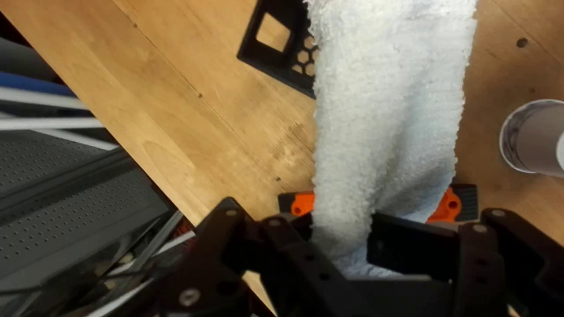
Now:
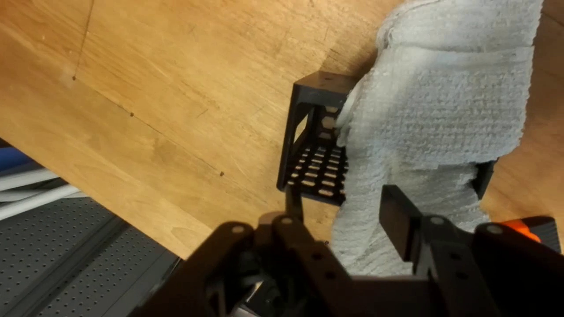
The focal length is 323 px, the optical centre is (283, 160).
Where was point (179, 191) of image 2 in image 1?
[159, 105]
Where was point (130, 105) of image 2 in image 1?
[135, 16]
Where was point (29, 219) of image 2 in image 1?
[15, 140]
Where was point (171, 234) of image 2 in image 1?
[142, 147]
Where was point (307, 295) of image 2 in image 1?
on the gripper
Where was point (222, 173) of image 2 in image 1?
[200, 95]
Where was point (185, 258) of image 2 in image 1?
[148, 172]
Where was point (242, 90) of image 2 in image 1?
[235, 21]
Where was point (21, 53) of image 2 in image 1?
out of view
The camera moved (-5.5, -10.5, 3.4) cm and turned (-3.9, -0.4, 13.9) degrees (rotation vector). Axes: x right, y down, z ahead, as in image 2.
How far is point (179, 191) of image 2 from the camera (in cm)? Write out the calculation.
Same point in image 1: (159, 105)
Lens distortion: small
With the camera's turn undone = (159, 105) rotated by (3.9, 0.4, -13.9) degrees = (148, 114)
Shift in y = 114 − 191 = -77 px
Pixels from centre = 114 − 160 = -46 px
Depth = (focal length × move down − pixels from centre × move ahead) ÷ shift = (323 × (-10.5) − (-46) × 3.4) ÷ (-77) = (-3391.5 − (-156.4)) ÷ (-77) = -3235.1 ÷ (-77) = 42.0 cm
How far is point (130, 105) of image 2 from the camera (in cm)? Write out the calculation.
Same point in image 1: (135, 16)
Lens distortion: small
With the camera's turn undone = (135, 16) rotated by (3.9, 0.4, -13.9) degrees = (100, 31)
Shift in y = 31 − 105 = -74 px
Pixels from centre = 31 − 160 = -129 px
Depth = (focal length × move down − pixels from centre × move ahead) ÷ shift = (323 × (-10.5) − (-129) × 3.4) ÷ (-74) = (-3391.5 − (-438.6)) ÷ (-74) = -2952.9 ÷ (-74) = 39.9 cm
